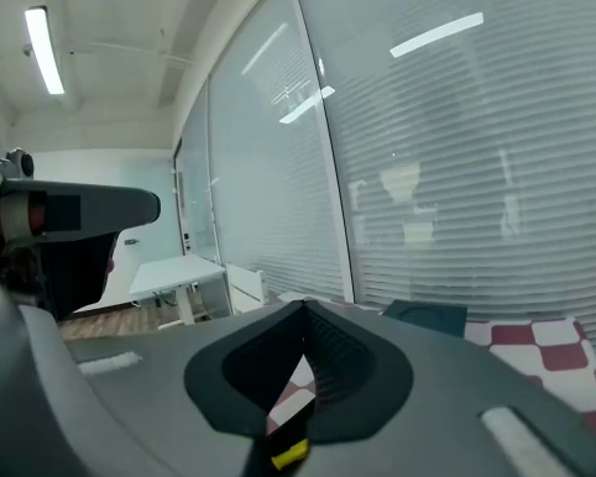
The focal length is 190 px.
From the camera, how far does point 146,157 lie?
2146 millimetres

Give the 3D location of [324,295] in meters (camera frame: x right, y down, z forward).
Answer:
(0.087, 0.193, 0.616)

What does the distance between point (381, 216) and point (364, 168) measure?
0.129 meters

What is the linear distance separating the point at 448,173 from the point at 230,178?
3.202 feet

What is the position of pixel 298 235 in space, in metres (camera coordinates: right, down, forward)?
(0.002, -0.010, 0.653)

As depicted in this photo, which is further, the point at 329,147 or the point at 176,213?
the point at 176,213

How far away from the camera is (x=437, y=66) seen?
0.753 ft

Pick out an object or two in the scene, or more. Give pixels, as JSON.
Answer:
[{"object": "handle", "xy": [288, 452]}]

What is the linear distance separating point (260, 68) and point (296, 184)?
1.958 ft

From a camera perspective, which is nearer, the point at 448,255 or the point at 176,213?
the point at 448,255

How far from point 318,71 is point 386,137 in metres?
0.330

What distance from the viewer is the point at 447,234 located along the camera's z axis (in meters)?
0.320

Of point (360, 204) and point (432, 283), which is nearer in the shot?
point (432, 283)

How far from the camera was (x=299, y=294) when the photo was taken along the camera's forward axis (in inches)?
26.14

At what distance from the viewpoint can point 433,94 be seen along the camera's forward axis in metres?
0.260

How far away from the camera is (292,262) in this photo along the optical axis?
0.709 meters

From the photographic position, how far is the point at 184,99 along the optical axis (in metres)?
1.620

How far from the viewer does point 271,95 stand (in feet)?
2.013
